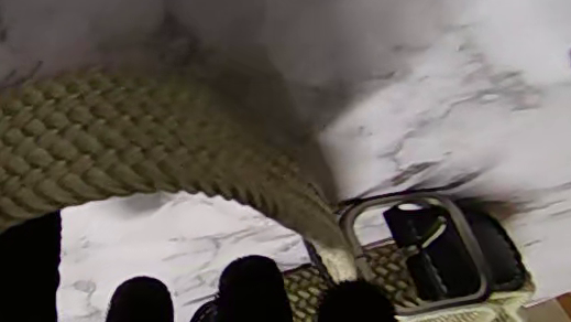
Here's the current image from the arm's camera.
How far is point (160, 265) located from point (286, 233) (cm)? Around 4.8 centimetres.
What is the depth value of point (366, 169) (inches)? Looks like 7.9 inches.
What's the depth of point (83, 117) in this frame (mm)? The depth is 106 millimetres.
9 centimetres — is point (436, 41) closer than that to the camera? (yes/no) no
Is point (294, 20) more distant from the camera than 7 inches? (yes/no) no
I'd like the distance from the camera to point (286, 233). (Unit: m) Around 0.231 metres.
